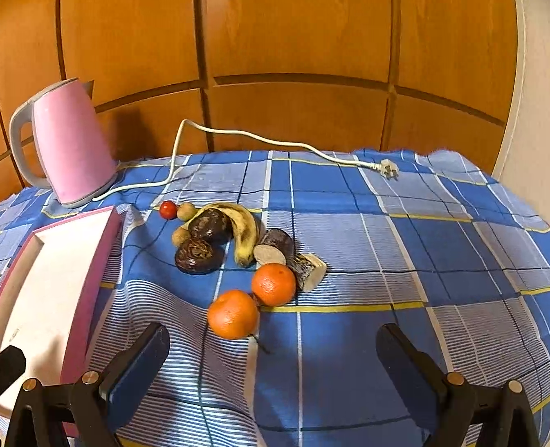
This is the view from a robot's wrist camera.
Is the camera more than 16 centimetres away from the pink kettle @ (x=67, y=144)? yes
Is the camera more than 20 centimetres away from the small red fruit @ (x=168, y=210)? yes
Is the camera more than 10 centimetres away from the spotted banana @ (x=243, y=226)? yes
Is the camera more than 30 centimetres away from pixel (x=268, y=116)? yes
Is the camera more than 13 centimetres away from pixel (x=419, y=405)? no
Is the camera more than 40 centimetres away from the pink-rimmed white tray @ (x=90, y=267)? no
